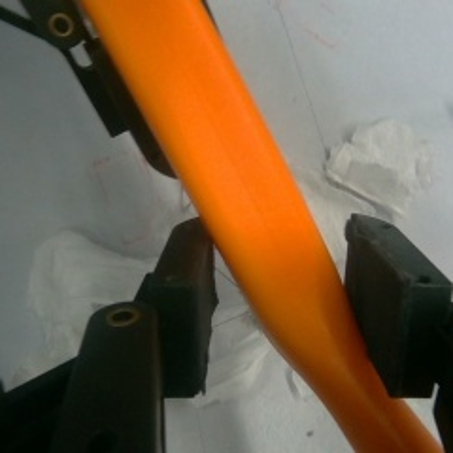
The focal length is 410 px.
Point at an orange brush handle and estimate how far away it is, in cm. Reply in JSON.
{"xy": [163, 44], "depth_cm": 8.1}
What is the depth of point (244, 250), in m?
0.086
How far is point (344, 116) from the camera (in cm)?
22.5
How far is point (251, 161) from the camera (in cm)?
8.4
